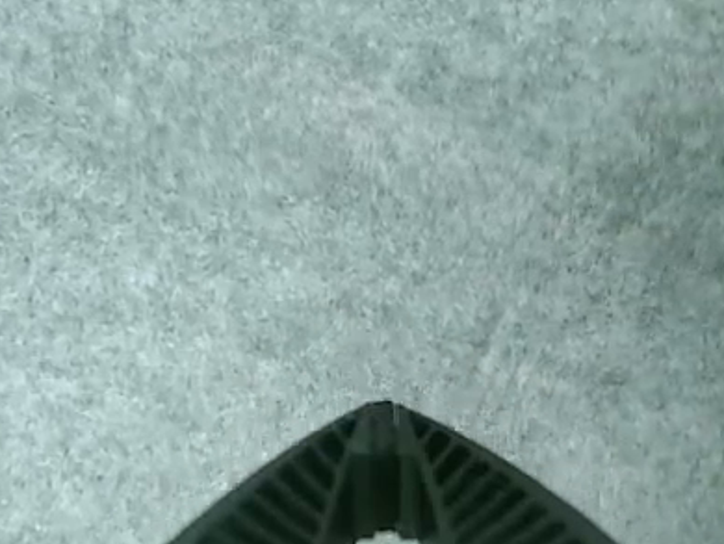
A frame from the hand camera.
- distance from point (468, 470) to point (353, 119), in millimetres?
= 176
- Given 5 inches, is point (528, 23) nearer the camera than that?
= No
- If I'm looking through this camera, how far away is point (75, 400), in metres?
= 0.283
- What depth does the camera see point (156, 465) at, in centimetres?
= 28.0
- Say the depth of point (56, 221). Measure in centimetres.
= 28.3
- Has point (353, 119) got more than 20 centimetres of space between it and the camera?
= Yes
